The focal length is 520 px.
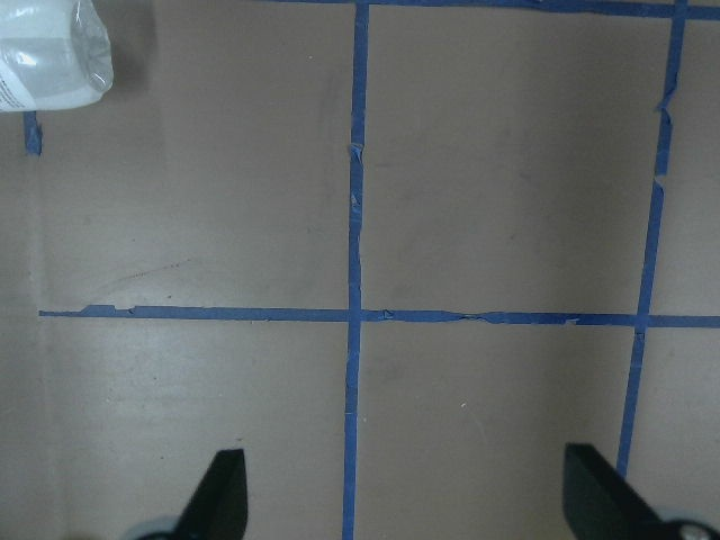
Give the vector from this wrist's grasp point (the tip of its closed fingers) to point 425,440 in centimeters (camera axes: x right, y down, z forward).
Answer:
(4.0, 8.8, 28.4)

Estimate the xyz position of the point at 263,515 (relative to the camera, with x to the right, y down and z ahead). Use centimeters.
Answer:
(-8.9, 21.7, 45.1)

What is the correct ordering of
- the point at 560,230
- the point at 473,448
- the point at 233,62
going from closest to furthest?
the point at 233,62, the point at 560,230, the point at 473,448

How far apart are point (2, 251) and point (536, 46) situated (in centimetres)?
43.5

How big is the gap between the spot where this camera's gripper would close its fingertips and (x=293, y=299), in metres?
0.268

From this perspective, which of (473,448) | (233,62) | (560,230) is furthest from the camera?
(473,448)

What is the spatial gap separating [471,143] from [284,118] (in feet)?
0.471

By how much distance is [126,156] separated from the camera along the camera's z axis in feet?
1.283

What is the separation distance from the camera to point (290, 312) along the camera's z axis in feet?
1.370

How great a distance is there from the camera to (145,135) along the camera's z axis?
1.275ft

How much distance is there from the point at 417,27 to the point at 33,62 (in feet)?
0.834

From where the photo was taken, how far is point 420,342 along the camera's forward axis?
0.426 meters

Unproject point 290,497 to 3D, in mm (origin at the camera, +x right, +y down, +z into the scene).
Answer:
(-66, 200, 449)

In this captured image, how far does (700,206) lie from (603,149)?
0.094 metres

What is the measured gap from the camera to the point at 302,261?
411 millimetres

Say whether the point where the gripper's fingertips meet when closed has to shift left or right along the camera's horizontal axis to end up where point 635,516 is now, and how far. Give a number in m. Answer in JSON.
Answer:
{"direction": "right", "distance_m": 0.046}

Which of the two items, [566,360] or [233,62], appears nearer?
[233,62]

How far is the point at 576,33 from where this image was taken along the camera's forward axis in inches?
15.18

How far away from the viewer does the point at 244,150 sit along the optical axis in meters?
0.393

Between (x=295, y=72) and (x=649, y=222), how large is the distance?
0.985ft

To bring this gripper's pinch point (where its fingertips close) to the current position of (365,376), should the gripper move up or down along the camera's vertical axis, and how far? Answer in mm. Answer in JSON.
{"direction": "down", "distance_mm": 31}

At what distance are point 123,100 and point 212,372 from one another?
0.220 meters

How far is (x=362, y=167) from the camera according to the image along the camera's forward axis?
1.308 ft

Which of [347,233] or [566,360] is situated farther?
[566,360]

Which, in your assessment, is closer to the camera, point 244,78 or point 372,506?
point 244,78

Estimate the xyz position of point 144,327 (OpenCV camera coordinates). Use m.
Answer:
(-0.178, 0.049, 0.416)

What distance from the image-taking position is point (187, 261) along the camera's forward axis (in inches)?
16.04
